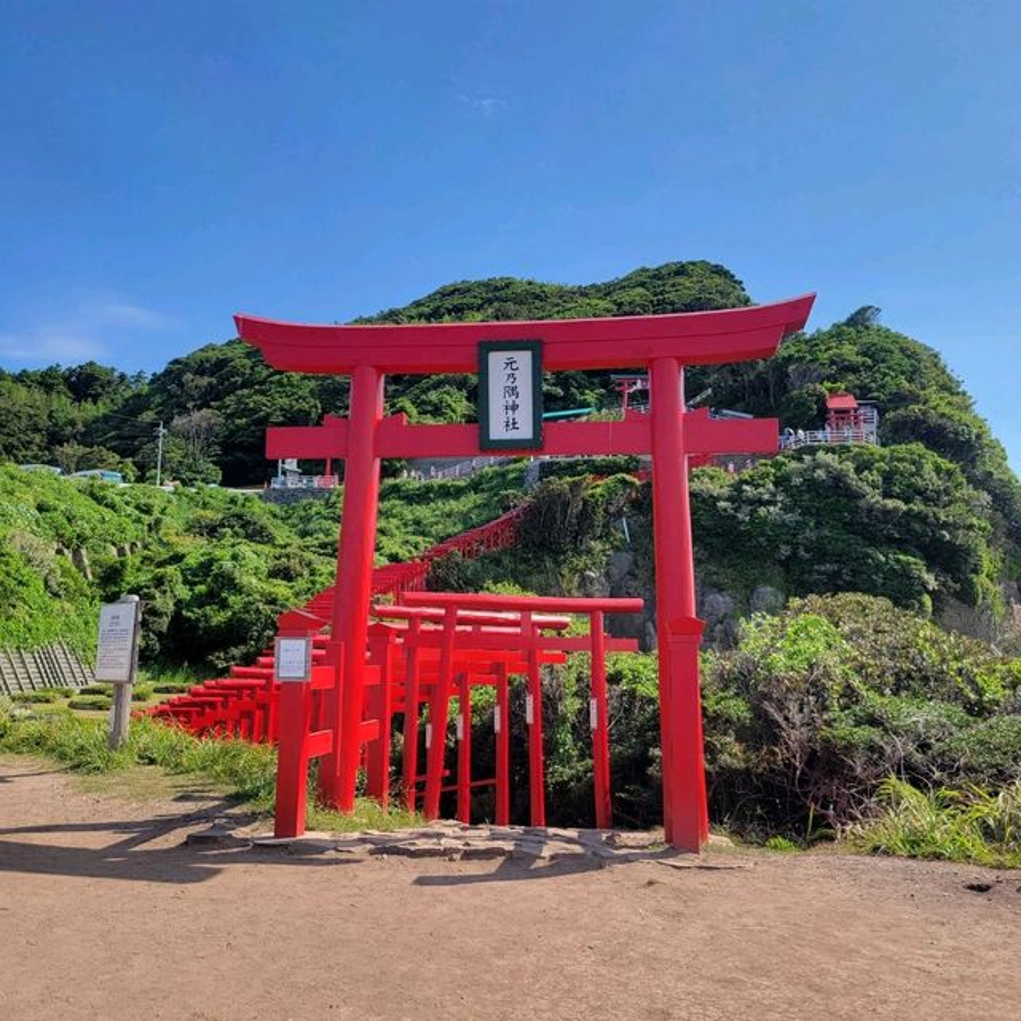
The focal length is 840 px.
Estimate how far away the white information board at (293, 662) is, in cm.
590.6
